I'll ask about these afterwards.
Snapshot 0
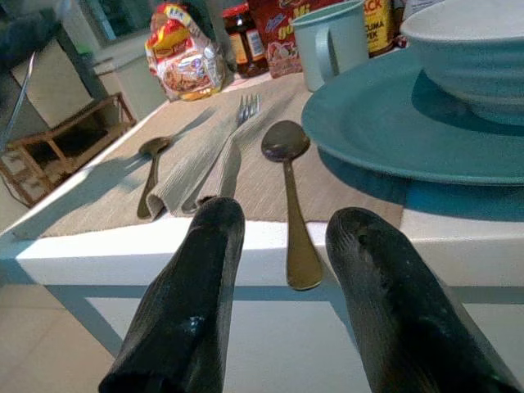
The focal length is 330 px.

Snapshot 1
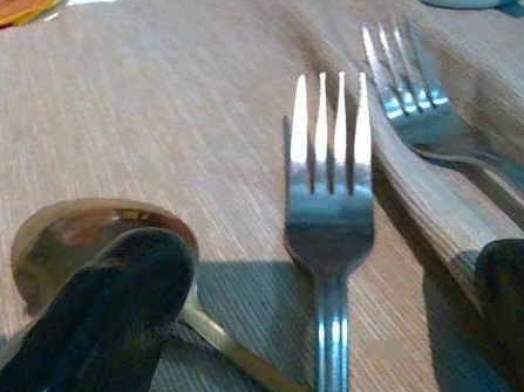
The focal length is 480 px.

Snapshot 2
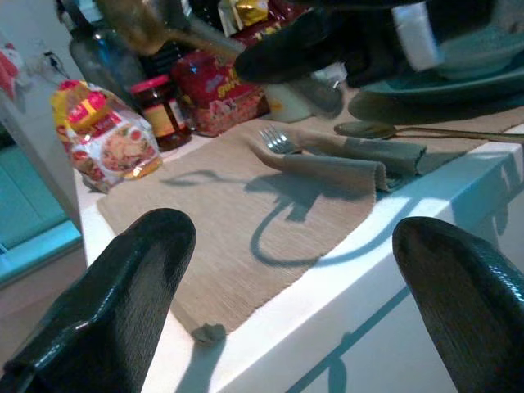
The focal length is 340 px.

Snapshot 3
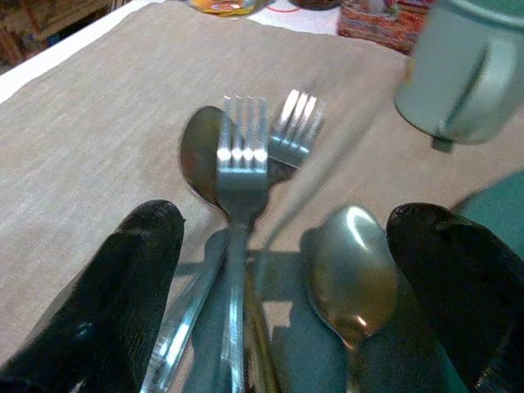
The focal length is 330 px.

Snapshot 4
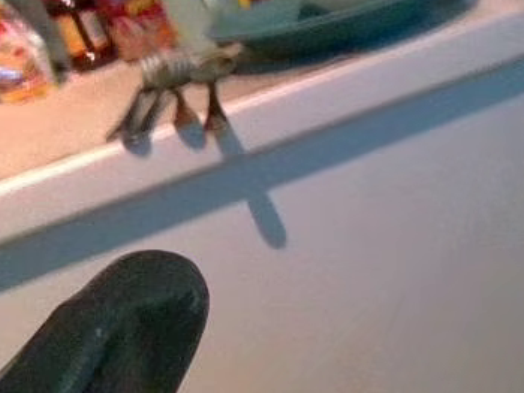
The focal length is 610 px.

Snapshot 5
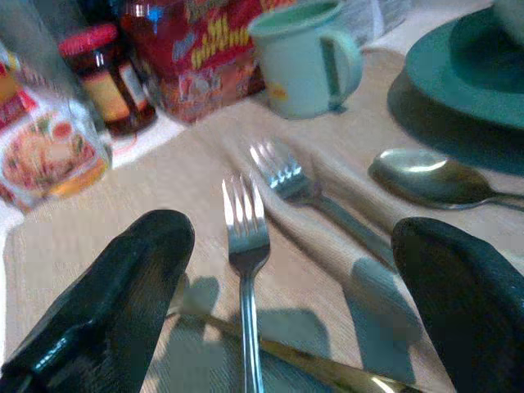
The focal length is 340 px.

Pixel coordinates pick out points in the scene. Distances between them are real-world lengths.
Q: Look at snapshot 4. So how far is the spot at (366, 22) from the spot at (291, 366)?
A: roughly 11.7 inches
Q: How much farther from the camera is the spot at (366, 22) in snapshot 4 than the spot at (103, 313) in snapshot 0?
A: 4.8 inches
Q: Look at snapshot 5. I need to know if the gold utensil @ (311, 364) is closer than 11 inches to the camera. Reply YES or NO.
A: YES
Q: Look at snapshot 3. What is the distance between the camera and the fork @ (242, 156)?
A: roughly 6.1 inches
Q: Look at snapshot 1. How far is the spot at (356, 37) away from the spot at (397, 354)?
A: roughly 5.7 inches
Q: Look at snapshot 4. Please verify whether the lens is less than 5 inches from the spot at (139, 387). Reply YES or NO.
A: YES
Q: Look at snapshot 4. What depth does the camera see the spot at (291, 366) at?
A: roughly 21.1 inches
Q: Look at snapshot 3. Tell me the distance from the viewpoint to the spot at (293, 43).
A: roughly 12.0 inches
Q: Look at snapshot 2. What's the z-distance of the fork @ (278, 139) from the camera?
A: roughly 15.3 inches
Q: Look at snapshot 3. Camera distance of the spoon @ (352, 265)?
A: roughly 5.9 inches
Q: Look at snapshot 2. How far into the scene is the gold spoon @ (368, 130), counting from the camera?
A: roughly 13.0 inches
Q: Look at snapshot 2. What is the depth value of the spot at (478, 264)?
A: roughly 2.7 inches
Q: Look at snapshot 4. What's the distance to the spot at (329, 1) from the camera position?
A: roughly 19.3 inches
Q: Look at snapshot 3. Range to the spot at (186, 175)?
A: roughly 6.5 inches
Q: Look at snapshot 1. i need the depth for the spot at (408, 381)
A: roughly 4.0 inches
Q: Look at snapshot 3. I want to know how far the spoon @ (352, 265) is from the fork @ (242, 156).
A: roughly 2.8 inches
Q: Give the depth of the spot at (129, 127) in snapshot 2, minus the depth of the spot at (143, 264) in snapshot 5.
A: 14.5 inches
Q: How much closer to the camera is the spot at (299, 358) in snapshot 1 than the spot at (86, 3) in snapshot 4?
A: 26.5 inches
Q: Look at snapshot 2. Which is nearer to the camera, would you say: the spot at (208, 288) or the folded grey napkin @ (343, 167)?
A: the spot at (208, 288)
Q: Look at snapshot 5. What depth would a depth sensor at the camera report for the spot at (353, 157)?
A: roughly 9.1 inches
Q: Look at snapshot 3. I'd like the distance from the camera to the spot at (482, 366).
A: roughly 2.6 inches
